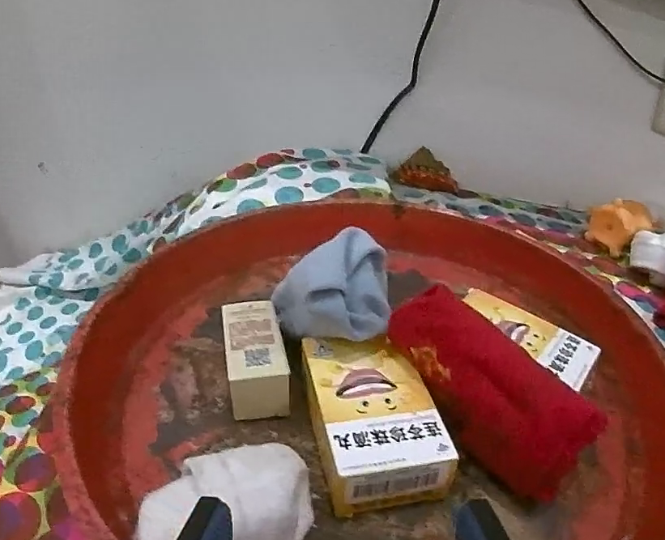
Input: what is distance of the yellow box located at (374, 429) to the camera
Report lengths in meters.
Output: 0.195 meters
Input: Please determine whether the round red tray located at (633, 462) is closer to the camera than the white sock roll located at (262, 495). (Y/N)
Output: N
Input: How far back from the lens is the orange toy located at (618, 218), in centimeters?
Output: 40.0 centimeters
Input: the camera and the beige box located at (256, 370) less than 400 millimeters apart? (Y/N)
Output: Y
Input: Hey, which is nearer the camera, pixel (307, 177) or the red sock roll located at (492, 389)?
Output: The red sock roll located at (492, 389)
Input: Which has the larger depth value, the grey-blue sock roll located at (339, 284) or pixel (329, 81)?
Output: Pixel (329, 81)
